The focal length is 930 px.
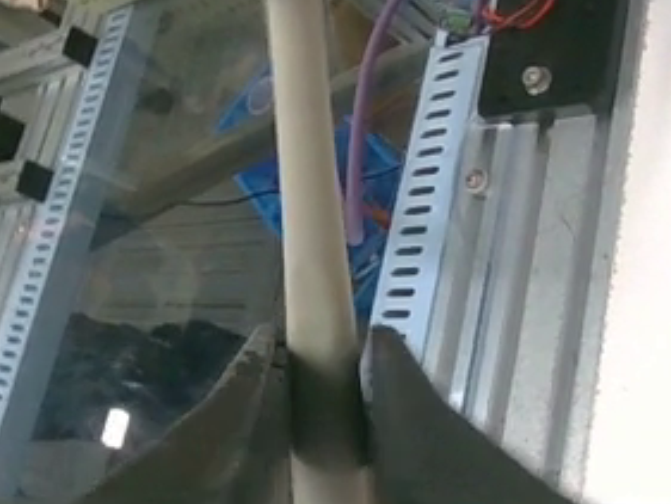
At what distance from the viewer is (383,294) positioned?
18.54 inches

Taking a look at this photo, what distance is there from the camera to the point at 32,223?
74.7 cm

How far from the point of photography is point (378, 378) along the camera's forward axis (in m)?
0.12

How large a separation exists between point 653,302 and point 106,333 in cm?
47.9

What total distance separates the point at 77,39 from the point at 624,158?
0.53 metres

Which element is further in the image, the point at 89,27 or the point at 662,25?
the point at 89,27

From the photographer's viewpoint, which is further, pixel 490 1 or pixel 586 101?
pixel 490 1

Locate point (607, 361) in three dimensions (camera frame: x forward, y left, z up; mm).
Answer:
(372, -109, -44)

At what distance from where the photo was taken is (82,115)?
0.75 metres

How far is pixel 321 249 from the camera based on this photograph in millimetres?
130

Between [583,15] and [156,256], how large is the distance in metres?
0.44

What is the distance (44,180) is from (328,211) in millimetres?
664

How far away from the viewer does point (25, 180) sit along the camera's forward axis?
2.434 feet

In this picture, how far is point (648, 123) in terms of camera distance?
39.8 cm

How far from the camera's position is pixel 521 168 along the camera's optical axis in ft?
1.44

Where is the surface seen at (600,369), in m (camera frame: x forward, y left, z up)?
(0.373, -0.106, -0.047)

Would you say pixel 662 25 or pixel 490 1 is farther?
pixel 490 1

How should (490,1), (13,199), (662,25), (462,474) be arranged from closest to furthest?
(462,474) → (662,25) → (490,1) → (13,199)

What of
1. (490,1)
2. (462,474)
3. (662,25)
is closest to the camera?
(462,474)

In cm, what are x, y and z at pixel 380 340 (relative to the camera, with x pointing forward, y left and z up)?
(13.3, -0.6, -1.3)

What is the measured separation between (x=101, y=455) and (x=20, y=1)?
351 millimetres

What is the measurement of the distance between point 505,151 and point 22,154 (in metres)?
0.51

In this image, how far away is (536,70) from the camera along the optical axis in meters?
0.44
